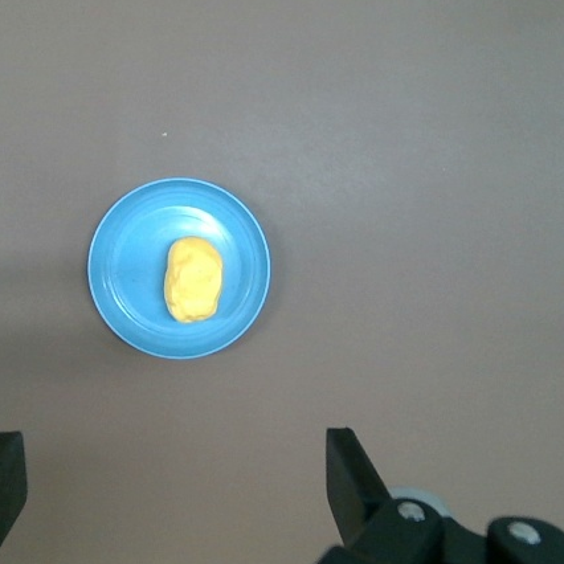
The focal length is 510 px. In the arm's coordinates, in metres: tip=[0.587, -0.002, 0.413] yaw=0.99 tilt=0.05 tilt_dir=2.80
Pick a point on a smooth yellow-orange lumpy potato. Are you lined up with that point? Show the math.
Smooth yellow-orange lumpy potato: pixel (193, 276)
Spot straight below the gripper: (200, 285)
Offset right in the image ≈ -0.007 m
Offset up in the image ≈ 0.010 m
Image right, in the arm's axes = (cos(yaw), sin(yaw)) = (cos(0.99), sin(0.99)) = (0.549, 0.836)
Image up, in the arm's axes = (-sin(yaw), cos(yaw)) = (-0.836, 0.549)
Move = offset right × image right + offset up × image up = -0.007 × (0.549, 0.836) + 0.010 × (-0.836, 0.549) = (-0.012, 0.000) m
New position = tip + move = (0.587, -0.002) + (-0.012, 0.000) = (0.575, -0.002) m
Distance to move = √((-0.012)² + 0.000²) = 0.012 m
Lined up (within 0.02 m)? 0.012 < 0.02, so yes
